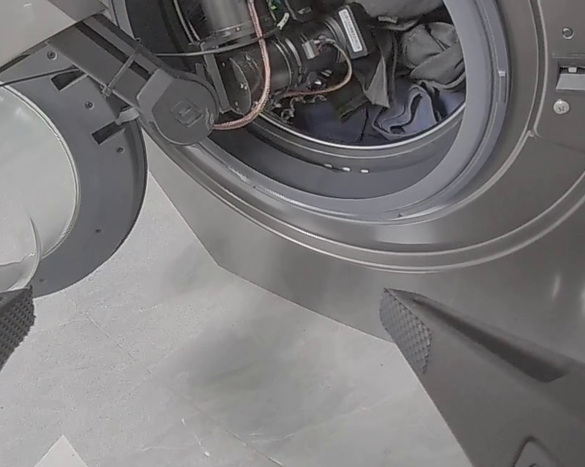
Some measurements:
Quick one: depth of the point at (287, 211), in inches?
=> About 16.4 in
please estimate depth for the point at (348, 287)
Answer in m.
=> About 0.490 m
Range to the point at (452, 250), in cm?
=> About 32.5 cm
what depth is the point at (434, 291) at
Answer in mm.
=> About 389 mm
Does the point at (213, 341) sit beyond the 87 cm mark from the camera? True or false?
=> False
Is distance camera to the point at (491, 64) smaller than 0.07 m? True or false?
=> False
